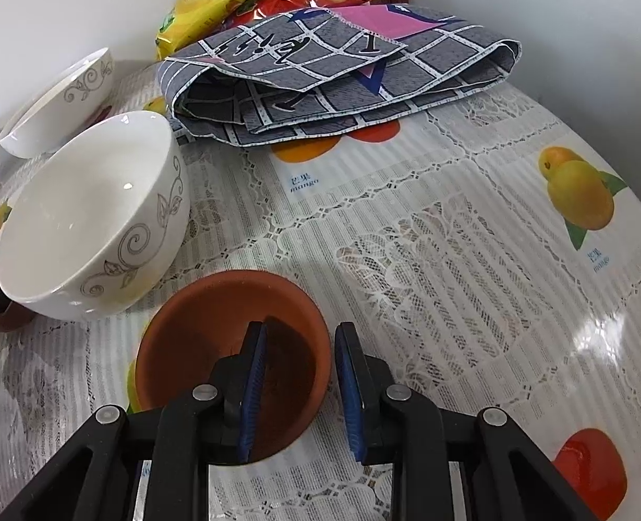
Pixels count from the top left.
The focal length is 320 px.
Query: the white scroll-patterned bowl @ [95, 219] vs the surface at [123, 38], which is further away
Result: the surface at [123, 38]
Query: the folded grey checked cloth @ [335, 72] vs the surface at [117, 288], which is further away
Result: the folded grey checked cloth @ [335, 72]
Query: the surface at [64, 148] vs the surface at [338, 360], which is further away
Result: the surface at [64, 148]
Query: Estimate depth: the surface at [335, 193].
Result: 6.6 inches
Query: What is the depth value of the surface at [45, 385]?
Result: 5.0 inches
